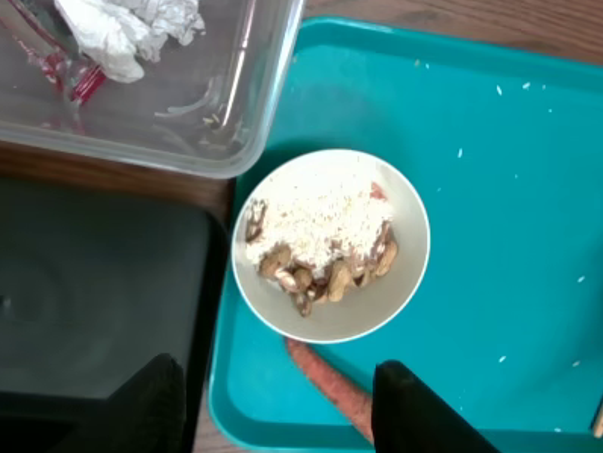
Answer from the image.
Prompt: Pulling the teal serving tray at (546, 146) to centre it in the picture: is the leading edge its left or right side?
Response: left

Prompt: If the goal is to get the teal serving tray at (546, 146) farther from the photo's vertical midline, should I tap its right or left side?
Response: left

